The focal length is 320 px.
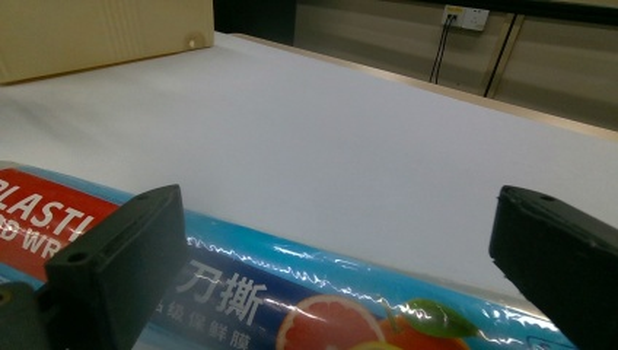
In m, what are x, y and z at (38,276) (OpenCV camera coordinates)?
(-0.104, 0.039, 0.122)

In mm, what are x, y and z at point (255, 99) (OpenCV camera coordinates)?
(-65, -92, 389)

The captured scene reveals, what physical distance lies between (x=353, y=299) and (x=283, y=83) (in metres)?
0.39

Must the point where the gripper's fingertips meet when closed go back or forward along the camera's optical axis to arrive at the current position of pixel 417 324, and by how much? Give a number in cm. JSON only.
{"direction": "back", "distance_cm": 2.5}

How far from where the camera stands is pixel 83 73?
1.439ft

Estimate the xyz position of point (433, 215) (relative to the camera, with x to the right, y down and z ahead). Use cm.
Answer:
(9.1, 2.9, 22.9)

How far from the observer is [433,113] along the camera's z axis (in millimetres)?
382

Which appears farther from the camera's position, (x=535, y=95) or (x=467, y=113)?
(x=535, y=95)

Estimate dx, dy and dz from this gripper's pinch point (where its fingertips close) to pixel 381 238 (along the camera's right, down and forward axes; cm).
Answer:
(3.9, 3.5, 9.6)

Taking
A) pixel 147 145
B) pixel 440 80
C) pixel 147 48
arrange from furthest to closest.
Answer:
1. pixel 440 80
2. pixel 147 48
3. pixel 147 145

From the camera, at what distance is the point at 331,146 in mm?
304

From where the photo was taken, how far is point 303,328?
8.8cm

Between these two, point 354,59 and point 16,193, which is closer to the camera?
point 16,193

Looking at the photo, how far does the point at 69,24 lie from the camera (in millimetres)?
406

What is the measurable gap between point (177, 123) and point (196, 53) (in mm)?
270

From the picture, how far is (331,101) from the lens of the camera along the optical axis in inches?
15.51

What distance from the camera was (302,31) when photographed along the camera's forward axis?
190.9 cm

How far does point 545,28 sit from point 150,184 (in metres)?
1.50

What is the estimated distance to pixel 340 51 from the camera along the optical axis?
1.80 m

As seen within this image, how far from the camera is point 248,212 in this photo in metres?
0.22

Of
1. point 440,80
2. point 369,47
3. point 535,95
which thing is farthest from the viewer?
point 369,47

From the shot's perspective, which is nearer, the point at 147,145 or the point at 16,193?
the point at 16,193

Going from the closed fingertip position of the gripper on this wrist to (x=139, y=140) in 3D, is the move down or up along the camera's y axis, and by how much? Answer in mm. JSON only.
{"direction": "up", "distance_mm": 38}

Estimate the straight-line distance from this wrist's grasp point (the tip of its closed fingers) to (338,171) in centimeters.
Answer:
15.8

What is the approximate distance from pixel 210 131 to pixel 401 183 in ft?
0.62

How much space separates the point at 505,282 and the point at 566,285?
0.13 meters

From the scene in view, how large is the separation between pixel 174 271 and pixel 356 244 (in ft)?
0.46
